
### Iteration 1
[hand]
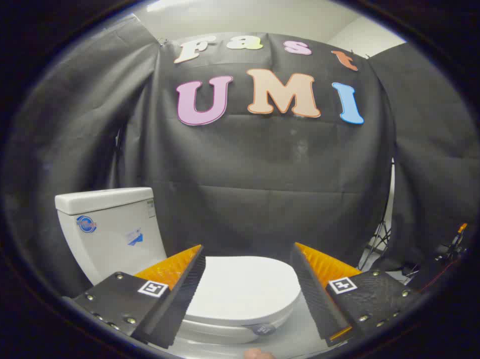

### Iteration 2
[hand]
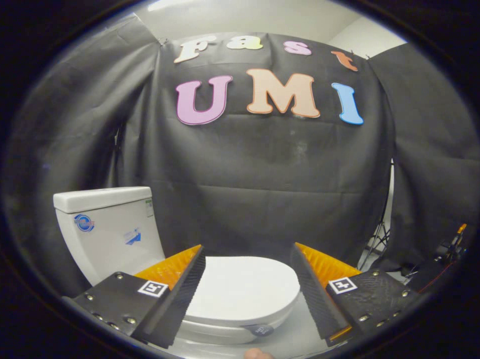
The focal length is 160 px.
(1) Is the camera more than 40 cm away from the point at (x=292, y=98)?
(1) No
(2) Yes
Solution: 2
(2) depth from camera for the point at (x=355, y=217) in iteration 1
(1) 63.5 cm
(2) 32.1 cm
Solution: 1
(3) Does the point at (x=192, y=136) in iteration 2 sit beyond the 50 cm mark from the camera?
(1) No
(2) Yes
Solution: 2
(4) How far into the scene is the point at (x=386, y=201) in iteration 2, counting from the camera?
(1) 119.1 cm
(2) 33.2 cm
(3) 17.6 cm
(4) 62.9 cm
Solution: 4
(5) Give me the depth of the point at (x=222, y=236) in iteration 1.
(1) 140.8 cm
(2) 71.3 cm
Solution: 2
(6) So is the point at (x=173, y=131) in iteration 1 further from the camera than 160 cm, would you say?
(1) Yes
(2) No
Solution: 2
